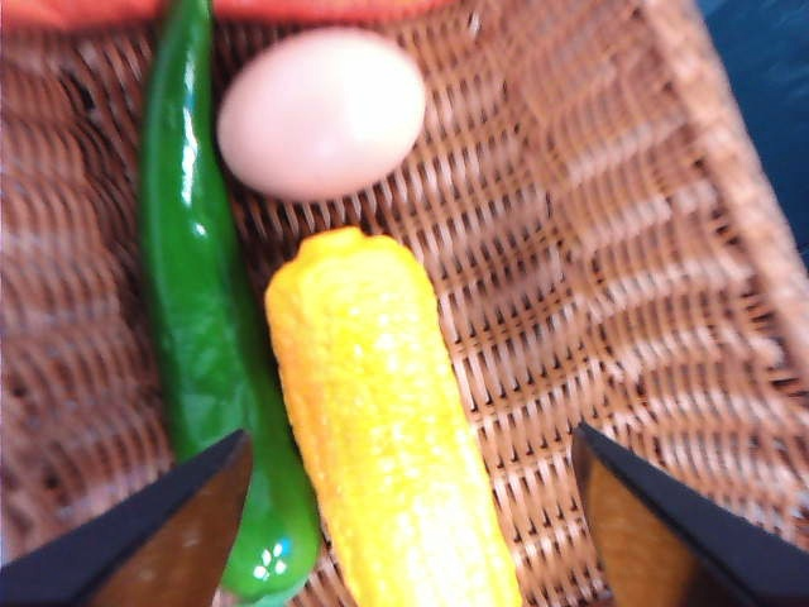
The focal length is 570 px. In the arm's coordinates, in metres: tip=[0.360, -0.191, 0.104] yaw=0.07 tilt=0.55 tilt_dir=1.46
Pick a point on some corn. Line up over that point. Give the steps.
Corn: at (379, 443)
Where the gripper would land: (409, 437)
Offset right in the image ~ -0.007 m
Offset up in the image ~ -0.002 m
Image right, in the arm's axes = (cos(yaw), sin(yaw)) = (cos(0.07), sin(0.07)) = (0.998, 0.070)
Image up, in the arm's axes = (-sin(yaw), cos(yaw)) = (-0.070, 0.998)
Move = offset right * image right + offset up * image up = -0.007 * (0.998, 0.070) + (-0.002) * (-0.070, 0.998) = (-0.007, -0.002) m
Goal = tip + move = (0.360, -0.191) + (-0.007, -0.002) = (0.353, -0.193) m
Distance to move = sqrt((-0.007)**2 + (-0.002)**2) = 0.007 m
Lined up before moving (within 0.02 m)? 0.007 < 0.02, so yes
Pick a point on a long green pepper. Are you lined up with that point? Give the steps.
Long green pepper: at (190, 291)
Where the gripper would land: (409, 437)
Offset right in the image ~ -0.058 m
Offset up in the image ~ 0.039 m
Image right, in the arm's axes = (cos(yaw), sin(yaw)) = (cos(0.07), sin(0.07)) = (0.998, 0.070)
Image up, in the arm's axes = (-sin(yaw), cos(yaw)) = (-0.070, 0.998)
Move = offset right * image right + offset up * image up = -0.058 * (0.998, 0.070) + 0.039 * (-0.070, 0.998) = (-0.061, 0.035) m
Goal = tip + move = (0.360, -0.191) + (-0.061, 0.035) = (0.299, -0.156) m
Distance to move = sqrt((-0.061)**2 + 0.035**2) = 0.070 m
Lined up (within 0.02 m)? 0.070 >= 0.02, so no
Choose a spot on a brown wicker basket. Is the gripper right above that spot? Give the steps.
Brown wicker basket: at (607, 315)
Where the gripper would land: (409, 437)
Offset right in the image ~ 0.074 m
Offset up in the image ~ 0.038 m
Image right, in the arm's axes = (cos(yaw), sin(yaw)) = (cos(0.07), sin(0.07)) = (0.998, 0.070)
Image up, in the arm's axes = (-sin(yaw), cos(yaw)) = (-0.070, 0.998)
Move = offset right * image right + offset up * image up = 0.074 * (0.998, 0.070) + 0.038 * (-0.070, 0.998) = (0.071, 0.043) m
Goal = tip + move = (0.360, -0.191) + (0.071, 0.043) = (0.431, -0.148) m
Distance to move = sqrt(0.071**2 + 0.043**2) = 0.083 m
Lined up (within 0.02 m)? 0.083 >= 0.02, so no
